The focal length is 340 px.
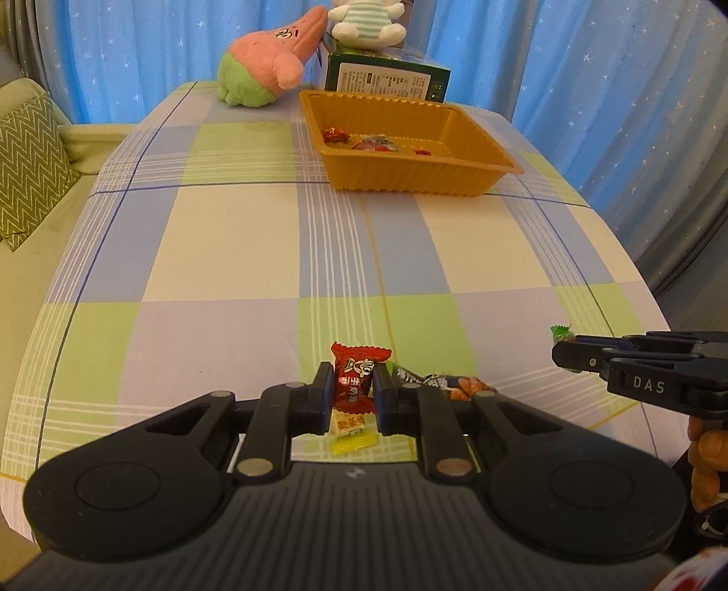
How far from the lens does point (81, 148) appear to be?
813 mm

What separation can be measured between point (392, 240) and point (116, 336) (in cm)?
29.2

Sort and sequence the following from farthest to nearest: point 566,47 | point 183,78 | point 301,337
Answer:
point 183,78, point 566,47, point 301,337

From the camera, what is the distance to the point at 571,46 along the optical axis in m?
0.600

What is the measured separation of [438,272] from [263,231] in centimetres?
18.8

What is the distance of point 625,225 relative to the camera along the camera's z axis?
0.950 metres

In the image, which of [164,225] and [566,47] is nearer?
[164,225]

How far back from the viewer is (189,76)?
0.786m

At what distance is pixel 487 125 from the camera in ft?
2.179

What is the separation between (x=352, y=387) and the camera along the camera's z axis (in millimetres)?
140

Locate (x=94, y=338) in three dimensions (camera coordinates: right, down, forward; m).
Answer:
(-0.229, 0.044, 0.232)

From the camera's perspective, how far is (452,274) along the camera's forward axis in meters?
0.348

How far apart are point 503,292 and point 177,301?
0.326m

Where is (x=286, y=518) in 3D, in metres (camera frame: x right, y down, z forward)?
(-0.011, 0.038, 0.046)

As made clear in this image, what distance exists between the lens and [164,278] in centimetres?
28.5

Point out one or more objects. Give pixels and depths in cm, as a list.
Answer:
- red-wrapped candy (357, 379): 14.1 cm
- orange tray (410, 181): 39.7 cm
- pink plush toy (265, 67): 46.5 cm
- green box (386, 79): 47.2 cm

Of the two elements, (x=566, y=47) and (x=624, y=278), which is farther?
(x=566, y=47)
